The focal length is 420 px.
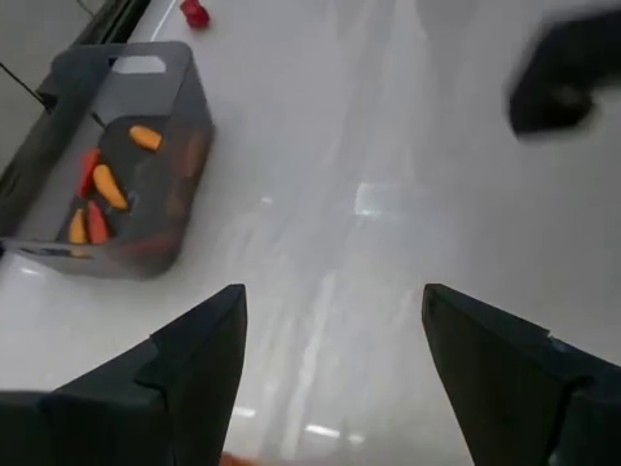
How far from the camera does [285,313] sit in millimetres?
313

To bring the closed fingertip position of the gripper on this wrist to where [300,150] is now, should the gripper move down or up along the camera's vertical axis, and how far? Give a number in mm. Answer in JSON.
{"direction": "up", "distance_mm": 95}

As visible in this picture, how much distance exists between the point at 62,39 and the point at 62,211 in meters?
2.248

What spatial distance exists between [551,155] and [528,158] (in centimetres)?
1.8

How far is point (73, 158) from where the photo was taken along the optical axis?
405 mm

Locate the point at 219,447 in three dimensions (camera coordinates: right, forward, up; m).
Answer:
(-0.019, 0.083, -0.043)

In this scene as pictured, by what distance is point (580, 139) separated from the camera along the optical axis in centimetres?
35.0

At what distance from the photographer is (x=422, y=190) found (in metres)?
0.347

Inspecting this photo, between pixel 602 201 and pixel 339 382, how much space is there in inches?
9.45

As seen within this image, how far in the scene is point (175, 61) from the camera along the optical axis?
1.190 ft

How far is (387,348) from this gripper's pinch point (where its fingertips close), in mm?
197

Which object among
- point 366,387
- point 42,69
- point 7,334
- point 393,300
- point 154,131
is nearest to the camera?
point 366,387

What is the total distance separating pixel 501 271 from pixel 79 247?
0.295 m

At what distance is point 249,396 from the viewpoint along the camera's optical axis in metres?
0.288

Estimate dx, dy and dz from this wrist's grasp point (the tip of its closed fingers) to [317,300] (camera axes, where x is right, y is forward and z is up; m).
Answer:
(-0.001, 0.205, -0.031)

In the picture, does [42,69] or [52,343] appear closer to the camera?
[52,343]

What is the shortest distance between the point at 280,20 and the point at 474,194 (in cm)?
30.2

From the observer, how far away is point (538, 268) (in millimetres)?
304

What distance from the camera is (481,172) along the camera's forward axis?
347 mm

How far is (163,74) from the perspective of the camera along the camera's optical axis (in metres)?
0.379

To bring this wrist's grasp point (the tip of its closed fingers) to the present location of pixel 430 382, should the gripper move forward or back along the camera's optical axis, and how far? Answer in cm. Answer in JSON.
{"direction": "forward", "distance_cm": 16.8}

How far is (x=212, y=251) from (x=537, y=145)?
284 mm

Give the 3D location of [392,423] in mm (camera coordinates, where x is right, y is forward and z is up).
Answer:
(53, 269, -123)

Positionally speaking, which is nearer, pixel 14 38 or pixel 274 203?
pixel 274 203

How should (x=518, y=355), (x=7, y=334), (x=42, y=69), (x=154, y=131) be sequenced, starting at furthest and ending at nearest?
(x=42, y=69) > (x=154, y=131) > (x=7, y=334) > (x=518, y=355)

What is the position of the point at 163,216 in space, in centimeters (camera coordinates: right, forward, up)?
(-11.1, 31.4, 1.2)

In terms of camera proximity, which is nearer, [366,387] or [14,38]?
[366,387]
